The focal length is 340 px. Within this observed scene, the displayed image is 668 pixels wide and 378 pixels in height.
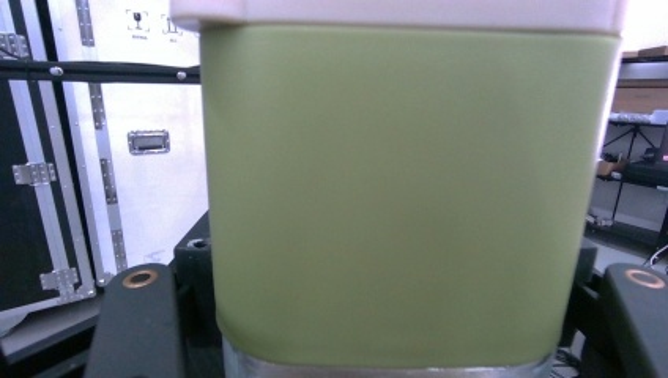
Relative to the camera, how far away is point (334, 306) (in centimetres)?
6.2

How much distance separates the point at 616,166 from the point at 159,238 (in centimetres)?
274.2

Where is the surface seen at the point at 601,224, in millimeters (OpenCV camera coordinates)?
(1899, 258, 2412)

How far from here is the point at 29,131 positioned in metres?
1.214

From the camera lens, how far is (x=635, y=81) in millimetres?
2139

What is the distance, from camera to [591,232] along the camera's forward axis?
2.410 m

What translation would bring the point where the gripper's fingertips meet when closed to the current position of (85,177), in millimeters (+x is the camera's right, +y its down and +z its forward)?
(-1010, -51, 1261)

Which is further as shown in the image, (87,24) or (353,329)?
(87,24)

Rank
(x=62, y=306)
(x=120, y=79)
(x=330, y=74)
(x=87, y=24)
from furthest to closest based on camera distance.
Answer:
(x=62, y=306), (x=87, y=24), (x=120, y=79), (x=330, y=74)

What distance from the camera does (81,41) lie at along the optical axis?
1271 mm

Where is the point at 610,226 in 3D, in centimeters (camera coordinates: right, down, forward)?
(195.1, 26.7, 239.3)

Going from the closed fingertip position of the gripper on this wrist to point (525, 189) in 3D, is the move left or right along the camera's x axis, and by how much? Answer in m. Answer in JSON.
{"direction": "right", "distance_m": 0.023}

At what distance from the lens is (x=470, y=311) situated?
62 mm

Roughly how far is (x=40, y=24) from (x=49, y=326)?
1160 mm

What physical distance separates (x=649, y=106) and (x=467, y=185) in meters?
2.771

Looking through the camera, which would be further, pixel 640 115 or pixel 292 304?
pixel 640 115

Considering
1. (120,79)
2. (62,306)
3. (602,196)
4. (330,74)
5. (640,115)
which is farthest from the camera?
(602,196)

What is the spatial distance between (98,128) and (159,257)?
2.092 feet

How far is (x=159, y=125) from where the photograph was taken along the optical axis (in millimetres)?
1490

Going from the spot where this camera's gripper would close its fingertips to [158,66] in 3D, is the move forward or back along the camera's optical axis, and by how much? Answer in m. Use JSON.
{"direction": "forward", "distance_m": 0.720}

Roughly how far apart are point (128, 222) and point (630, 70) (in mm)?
3127

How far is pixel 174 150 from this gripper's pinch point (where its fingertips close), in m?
1.608

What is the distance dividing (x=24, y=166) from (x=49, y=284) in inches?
18.93

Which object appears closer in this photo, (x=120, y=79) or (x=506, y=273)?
(x=506, y=273)

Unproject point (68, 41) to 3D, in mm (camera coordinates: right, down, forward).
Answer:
(-977, -540, 1252)

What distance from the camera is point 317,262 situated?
0.060m

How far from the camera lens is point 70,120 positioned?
1.302 m
